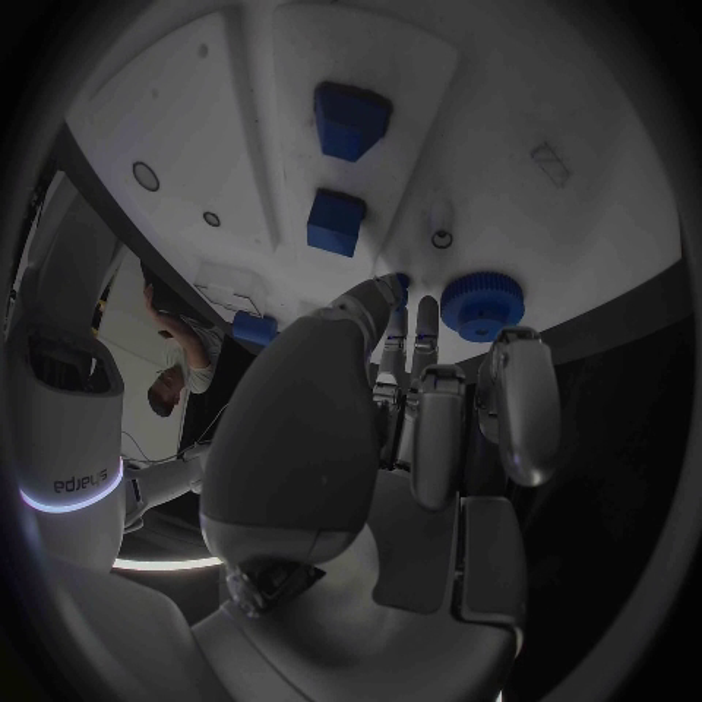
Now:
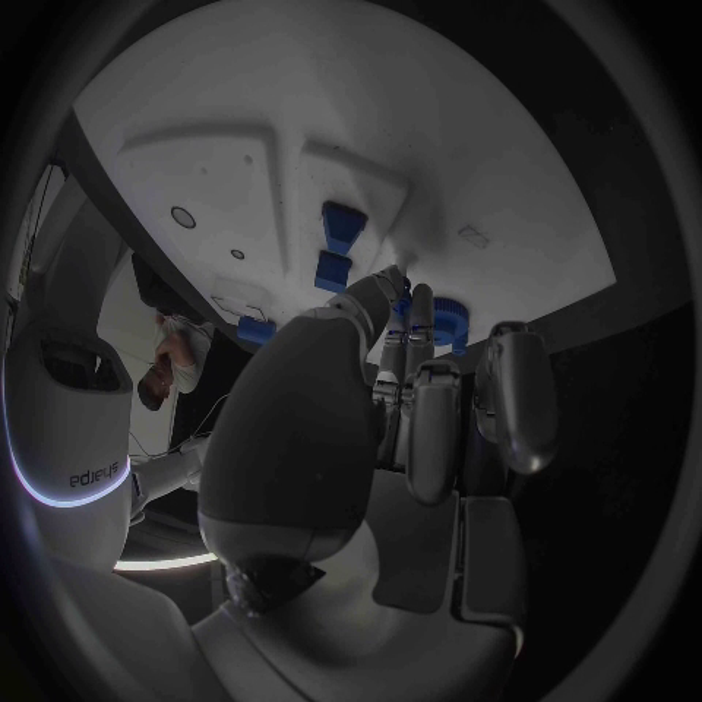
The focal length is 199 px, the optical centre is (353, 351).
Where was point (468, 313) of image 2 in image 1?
[523, 293]
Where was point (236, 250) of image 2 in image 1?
[209, 213]
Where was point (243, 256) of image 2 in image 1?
[219, 221]
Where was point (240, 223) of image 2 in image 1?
[205, 164]
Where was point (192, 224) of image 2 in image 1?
[155, 184]
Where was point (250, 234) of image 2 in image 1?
[220, 181]
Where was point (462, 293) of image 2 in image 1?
[522, 264]
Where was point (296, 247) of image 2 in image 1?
[285, 198]
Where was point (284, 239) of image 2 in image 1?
[267, 184]
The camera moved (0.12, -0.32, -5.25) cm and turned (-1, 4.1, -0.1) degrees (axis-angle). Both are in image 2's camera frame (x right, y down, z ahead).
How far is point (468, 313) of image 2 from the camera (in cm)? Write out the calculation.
Match in image 1: (523, 293)
Lens distortion: too large to triangulate
Estimated depth ≈ 16.2 cm
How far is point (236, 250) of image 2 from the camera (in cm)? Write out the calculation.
Match in image 1: (209, 213)
Lens distortion: too large to triangulate
Estimated depth ≈ 13.4 cm
